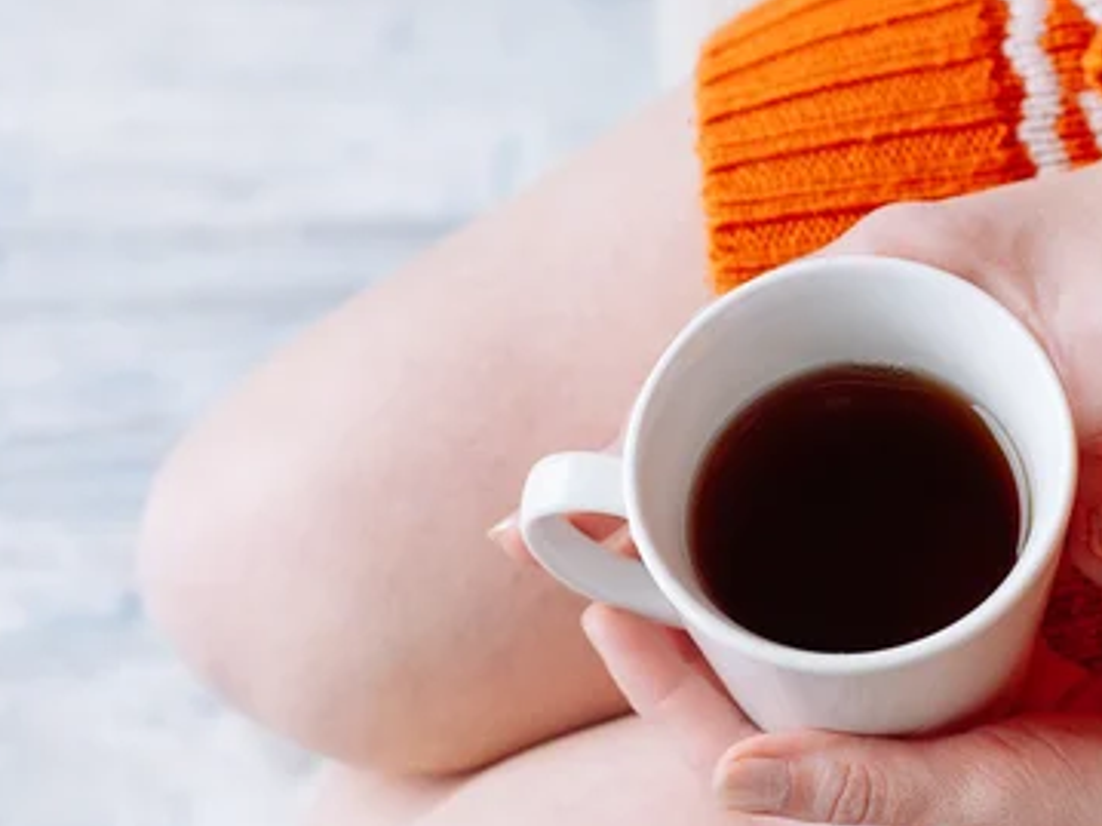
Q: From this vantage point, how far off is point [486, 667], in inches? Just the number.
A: 27.5
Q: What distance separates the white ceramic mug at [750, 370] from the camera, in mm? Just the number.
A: 541
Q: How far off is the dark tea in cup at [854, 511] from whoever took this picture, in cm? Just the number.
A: 55.6
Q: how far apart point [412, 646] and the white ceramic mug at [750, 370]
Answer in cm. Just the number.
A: 18.4
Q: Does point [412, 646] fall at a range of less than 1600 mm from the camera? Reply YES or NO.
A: YES.
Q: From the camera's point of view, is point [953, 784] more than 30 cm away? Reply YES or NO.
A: YES.
